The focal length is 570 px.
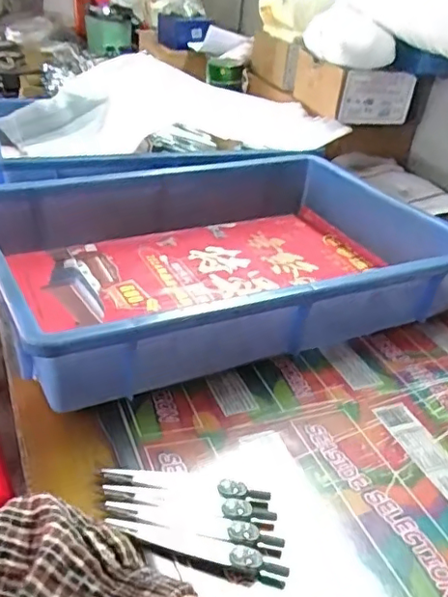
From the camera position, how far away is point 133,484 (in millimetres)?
355

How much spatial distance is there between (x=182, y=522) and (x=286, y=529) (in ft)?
0.207

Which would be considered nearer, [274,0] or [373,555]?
[373,555]

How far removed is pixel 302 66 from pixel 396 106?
0.502 feet

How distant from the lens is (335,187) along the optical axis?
72.6 cm

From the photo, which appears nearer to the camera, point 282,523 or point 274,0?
point 282,523

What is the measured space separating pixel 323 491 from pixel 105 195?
40.1 centimetres

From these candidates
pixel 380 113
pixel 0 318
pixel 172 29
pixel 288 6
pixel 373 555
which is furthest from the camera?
pixel 172 29

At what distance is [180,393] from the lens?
0.449 metres

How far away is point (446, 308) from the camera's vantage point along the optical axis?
0.585 metres

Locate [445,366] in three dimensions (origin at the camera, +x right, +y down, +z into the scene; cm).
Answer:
(19.4, 6.1, 51.5)

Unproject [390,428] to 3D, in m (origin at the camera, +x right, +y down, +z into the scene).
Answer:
(0.126, 0.099, 0.439)

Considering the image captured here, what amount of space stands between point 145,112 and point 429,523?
0.764m

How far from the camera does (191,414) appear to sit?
0.429m

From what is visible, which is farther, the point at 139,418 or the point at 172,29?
the point at 172,29

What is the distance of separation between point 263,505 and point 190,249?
363mm

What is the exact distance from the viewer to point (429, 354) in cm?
53.0

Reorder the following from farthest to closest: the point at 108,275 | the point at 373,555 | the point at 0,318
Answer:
1. the point at 108,275
2. the point at 0,318
3. the point at 373,555

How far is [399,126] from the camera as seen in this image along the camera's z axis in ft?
2.743

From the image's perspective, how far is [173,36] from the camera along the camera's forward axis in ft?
4.229

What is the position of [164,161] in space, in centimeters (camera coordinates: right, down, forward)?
(-7.1, -16.2, 68.9)

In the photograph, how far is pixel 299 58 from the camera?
88.1cm

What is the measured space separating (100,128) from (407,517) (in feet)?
2.486
